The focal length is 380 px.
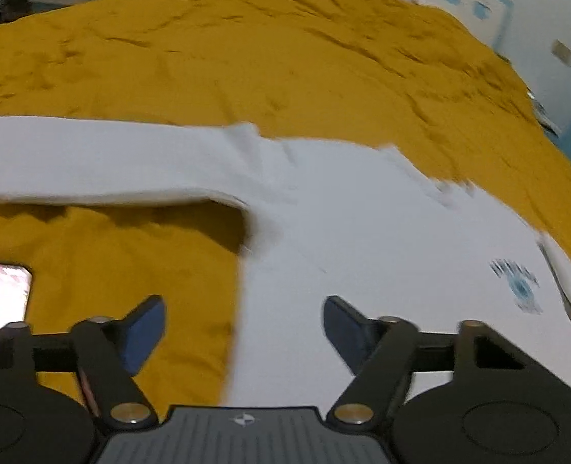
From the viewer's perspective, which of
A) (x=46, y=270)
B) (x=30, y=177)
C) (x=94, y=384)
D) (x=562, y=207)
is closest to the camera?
(x=94, y=384)

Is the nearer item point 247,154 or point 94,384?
point 94,384

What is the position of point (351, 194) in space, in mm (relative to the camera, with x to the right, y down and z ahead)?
(76, -43, 433)

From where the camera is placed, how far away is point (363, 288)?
1.063 ft

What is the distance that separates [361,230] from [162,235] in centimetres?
20.0

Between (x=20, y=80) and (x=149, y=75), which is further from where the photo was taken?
(x=149, y=75)

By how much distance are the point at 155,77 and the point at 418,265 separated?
1.386 ft

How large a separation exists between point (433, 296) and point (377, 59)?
0.841m

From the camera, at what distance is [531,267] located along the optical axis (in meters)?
0.469

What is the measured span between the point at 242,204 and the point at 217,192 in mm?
22

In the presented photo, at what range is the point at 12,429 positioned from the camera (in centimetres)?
4.7

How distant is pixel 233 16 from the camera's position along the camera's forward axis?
87.2 cm

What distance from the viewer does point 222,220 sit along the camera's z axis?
0.325 meters

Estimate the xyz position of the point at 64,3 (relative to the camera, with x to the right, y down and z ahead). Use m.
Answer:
(-1.087, -1.152, 1.428)

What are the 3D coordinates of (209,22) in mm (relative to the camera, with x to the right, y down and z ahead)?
(-168, -492, 786)

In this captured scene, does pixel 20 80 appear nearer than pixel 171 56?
Yes

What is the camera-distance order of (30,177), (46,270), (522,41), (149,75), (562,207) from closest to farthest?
(46,270) < (30,177) < (149,75) < (562,207) < (522,41)

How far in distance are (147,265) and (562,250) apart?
1.949 ft

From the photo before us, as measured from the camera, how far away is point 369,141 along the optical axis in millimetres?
560

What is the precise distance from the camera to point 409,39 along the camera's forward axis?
1214 mm

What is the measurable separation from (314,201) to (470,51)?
1.300 m

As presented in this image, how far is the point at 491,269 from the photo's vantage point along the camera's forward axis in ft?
1.410

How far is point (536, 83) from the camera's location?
1.759 metres
